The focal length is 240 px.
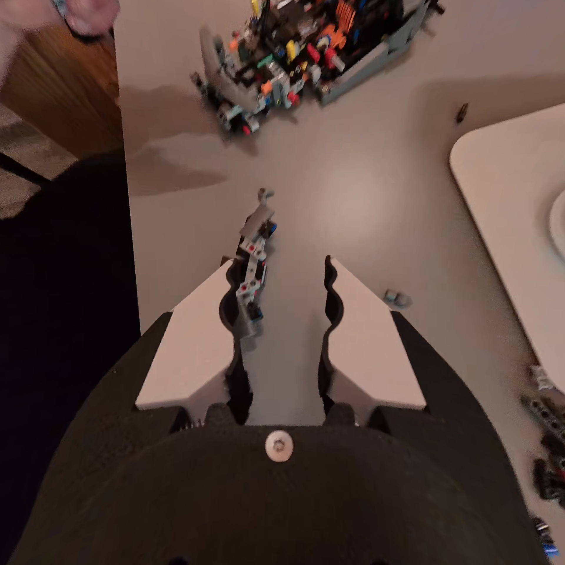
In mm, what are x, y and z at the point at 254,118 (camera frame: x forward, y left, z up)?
(240, 28, 166)

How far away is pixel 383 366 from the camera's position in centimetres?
7.1

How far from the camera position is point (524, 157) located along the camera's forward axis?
198mm

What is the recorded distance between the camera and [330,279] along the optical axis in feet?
0.405

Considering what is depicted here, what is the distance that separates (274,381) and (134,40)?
41.9 cm

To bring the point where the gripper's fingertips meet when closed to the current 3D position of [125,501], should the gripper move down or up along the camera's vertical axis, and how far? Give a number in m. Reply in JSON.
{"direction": "down", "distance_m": 0.053}

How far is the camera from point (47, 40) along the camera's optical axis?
0.366m

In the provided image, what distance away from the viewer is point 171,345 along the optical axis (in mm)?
77

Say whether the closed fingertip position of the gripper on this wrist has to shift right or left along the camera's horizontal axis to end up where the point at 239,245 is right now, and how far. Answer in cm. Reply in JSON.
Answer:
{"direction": "left", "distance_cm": 3.5}

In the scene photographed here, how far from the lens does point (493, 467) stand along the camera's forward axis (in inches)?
1.97

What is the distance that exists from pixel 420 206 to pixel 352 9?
0.186 metres

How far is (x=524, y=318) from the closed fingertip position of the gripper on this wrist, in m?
0.186

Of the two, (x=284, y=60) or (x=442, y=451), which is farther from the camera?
(x=284, y=60)

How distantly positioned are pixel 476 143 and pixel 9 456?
430 millimetres

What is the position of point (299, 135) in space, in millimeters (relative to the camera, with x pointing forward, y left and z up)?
(233, -17, 145)

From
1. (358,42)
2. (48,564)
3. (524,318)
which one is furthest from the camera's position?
(358,42)

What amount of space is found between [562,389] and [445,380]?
0.185 m

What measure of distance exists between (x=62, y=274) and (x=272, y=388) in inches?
8.83

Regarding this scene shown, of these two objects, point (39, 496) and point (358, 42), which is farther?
point (358, 42)

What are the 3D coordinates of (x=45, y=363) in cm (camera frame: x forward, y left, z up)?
(18.9, 18.8, -6.5)

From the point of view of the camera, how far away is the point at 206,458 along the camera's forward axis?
47 millimetres

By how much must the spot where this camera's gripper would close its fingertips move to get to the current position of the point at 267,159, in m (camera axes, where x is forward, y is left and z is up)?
(0.081, 0.016, 0.107)

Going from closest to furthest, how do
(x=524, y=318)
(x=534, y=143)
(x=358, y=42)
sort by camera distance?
(x=524, y=318) < (x=534, y=143) < (x=358, y=42)

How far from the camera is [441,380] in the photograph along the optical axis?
67 millimetres

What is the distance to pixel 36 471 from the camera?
0.560ft

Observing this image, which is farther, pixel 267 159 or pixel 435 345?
pixel 267 159

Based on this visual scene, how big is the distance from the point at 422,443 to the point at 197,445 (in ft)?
0.163
